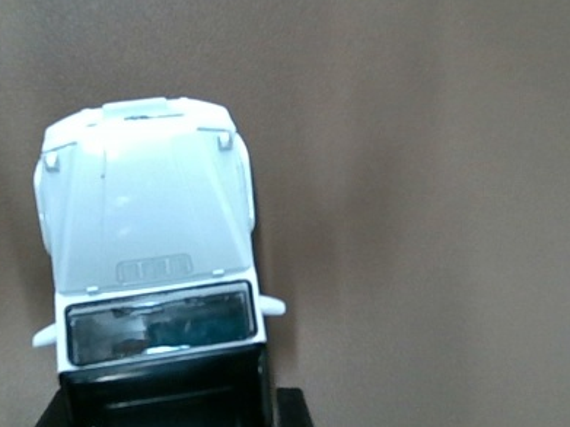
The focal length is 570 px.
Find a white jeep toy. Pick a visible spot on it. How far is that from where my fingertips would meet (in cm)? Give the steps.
Where the fingertips would meet: at (180, 416), depth: about 16.4 cm
White jeep toy: at (146, 242), depth: about 13.0 cm
Ahead = object depth - fingertip depth = 13.0 - 16.4 = -3.4 cm
Right of the fingertips: about -0.6 cm
Down from the fingertips: about -5.3 cm
Distance = sqrt(ahead^2 + right^2 + down^2) = sqrt((-3.4)^2 + (-0.6)^2 + (-5.3)^2) = 6.3 cm
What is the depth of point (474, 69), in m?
0.161
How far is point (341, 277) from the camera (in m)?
0.170
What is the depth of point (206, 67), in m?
0.154
